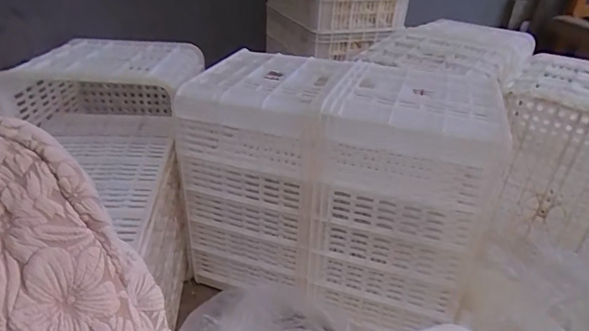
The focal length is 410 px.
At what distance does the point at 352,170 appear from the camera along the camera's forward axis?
687 mm

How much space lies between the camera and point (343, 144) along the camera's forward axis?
673mm

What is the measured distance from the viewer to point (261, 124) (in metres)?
0.753

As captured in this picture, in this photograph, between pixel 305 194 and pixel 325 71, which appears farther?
pixel 325 71

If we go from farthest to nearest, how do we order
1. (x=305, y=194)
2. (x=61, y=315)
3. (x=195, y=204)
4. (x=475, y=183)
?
(x=195, y=204) → (x=305, y=194) → (x=475, y=183) → (x=61, y=315)

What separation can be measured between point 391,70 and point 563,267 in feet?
1.527

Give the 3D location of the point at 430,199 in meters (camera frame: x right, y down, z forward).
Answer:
(0.220, 0.054, 0.668)

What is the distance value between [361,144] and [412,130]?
82 mm

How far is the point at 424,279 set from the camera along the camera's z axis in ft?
2.418

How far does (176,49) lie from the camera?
938 millimetres

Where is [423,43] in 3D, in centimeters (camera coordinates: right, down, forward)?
(36.0, -34.0, 115.0)

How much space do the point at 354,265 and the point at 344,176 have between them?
191mm

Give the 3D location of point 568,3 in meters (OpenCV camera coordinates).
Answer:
(1.173, -0.693, 1.768)

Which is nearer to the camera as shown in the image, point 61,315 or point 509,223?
point 61,315

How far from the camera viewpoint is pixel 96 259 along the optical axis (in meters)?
0.163

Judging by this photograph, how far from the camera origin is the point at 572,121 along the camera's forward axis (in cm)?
78.5

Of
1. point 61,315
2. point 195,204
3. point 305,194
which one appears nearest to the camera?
point 61,315

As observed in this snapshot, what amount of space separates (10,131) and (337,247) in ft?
2.131

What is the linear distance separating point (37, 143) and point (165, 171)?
2.242 ft

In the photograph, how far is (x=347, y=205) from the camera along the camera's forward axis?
72.4 cm

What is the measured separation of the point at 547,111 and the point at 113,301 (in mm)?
867

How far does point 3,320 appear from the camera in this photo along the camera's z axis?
0.452 feet

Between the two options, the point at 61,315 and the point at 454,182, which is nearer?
the point at 61,315
